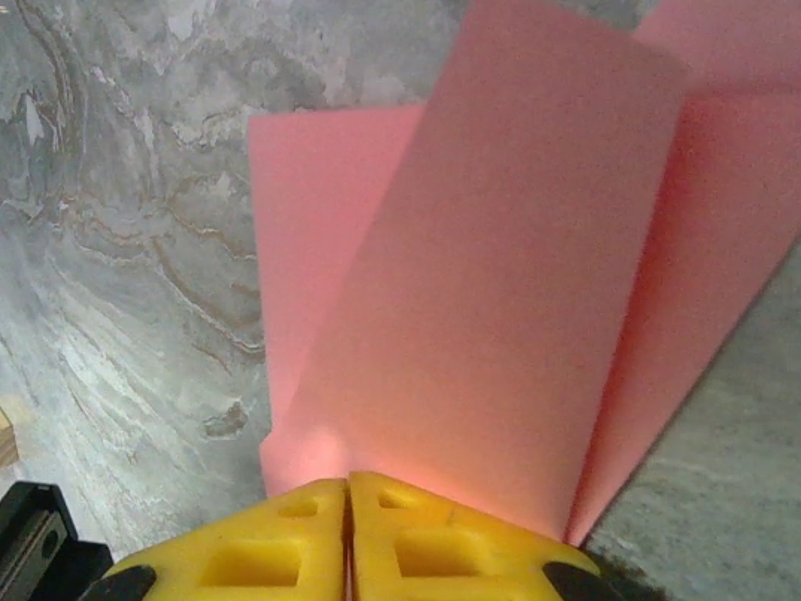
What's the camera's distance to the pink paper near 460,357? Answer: Around 0.07 m.
